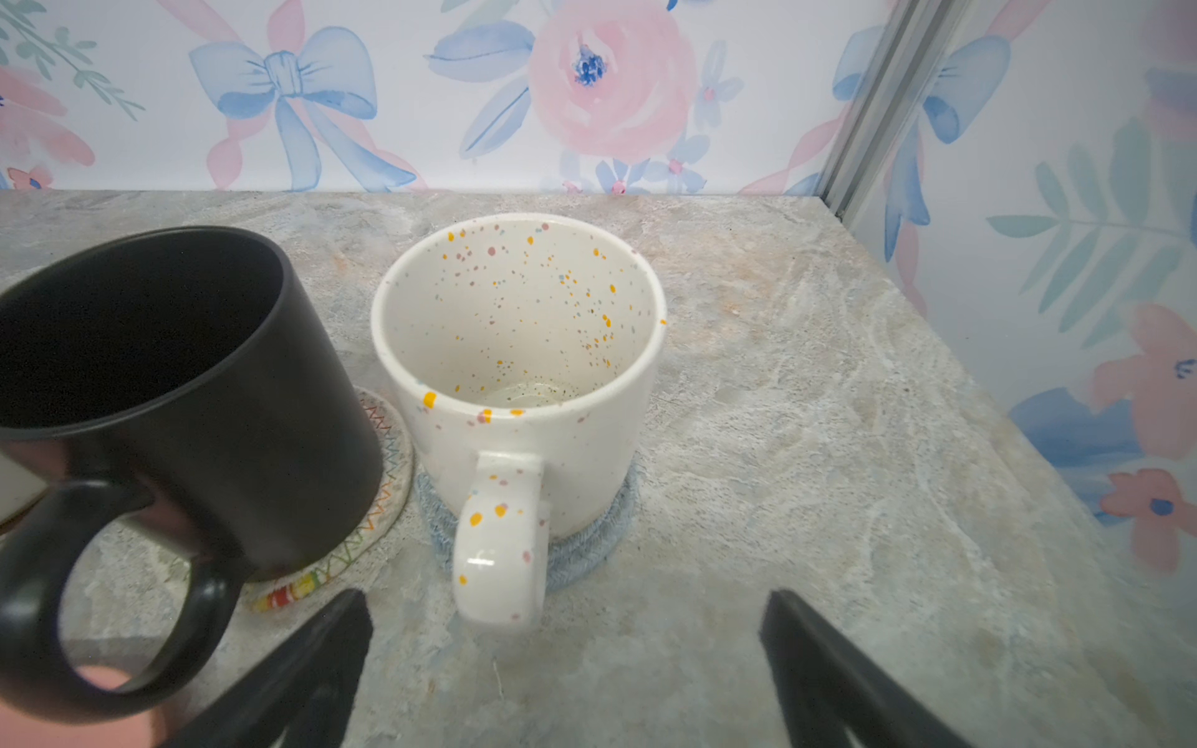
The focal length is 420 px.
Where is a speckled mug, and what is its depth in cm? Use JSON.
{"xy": [517, 318], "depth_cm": 18.3}
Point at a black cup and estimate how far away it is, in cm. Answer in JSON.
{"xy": [181, 409], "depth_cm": 10.5}
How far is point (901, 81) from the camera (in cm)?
35.3
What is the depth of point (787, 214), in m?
0.385
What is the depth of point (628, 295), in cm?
14.6
